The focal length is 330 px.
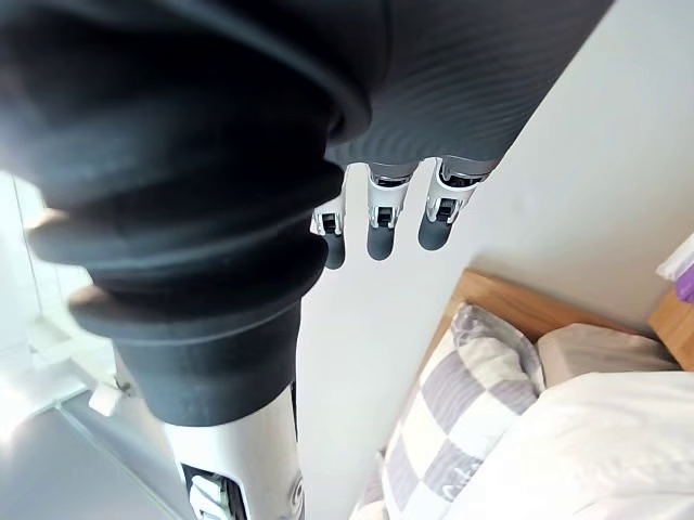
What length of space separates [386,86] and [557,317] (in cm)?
81.8

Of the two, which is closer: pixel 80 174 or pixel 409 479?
pixel 80 174

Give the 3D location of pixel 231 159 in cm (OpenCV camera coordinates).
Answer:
(-1.6, -1.7, 4.9)

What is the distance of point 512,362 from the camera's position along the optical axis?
584 millimetres

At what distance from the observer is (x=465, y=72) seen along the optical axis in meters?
0.064

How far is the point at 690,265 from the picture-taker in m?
0.504

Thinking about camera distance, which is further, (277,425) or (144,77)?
(277,425)

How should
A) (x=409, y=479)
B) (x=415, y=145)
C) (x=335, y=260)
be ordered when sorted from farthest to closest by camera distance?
(x=409, y=479)
(x=335, y=260)
(x=415, y=145)

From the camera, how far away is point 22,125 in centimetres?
4.2

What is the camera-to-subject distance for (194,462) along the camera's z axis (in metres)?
0.067

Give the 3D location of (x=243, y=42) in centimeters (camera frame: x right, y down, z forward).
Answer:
(-1.4, -3.2, 4.5)

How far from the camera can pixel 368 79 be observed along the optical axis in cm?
6.0

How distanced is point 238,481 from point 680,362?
622mm

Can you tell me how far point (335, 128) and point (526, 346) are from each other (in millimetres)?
670

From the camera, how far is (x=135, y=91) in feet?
0.136

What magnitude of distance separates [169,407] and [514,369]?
61.6 cm

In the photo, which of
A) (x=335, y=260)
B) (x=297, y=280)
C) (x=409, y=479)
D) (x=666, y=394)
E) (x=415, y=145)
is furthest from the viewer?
(x=409, y=479)

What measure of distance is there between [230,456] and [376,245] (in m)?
0.135

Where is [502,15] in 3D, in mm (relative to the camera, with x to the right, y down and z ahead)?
(28, -44, 55)

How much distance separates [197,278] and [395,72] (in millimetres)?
53

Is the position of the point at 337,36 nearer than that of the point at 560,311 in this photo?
Yes

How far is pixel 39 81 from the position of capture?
0.130ft

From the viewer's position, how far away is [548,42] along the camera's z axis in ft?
0.198
